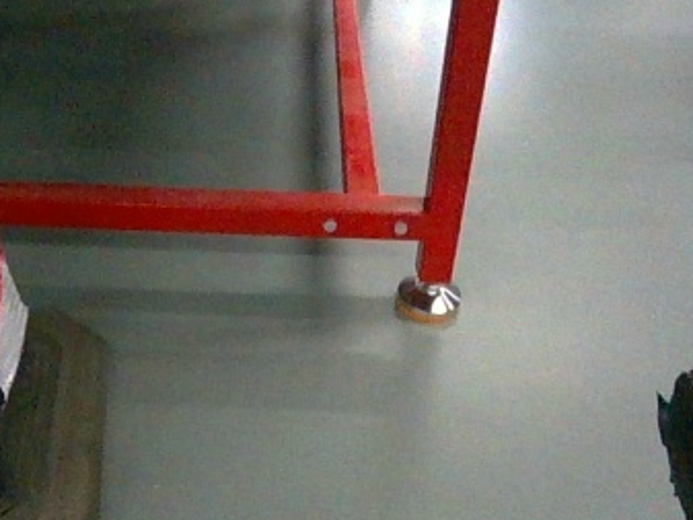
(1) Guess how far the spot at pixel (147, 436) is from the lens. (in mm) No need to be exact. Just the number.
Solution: 842
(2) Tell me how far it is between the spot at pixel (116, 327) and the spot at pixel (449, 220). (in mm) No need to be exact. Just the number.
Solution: 413
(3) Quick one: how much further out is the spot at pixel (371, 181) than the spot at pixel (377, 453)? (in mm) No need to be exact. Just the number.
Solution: 172
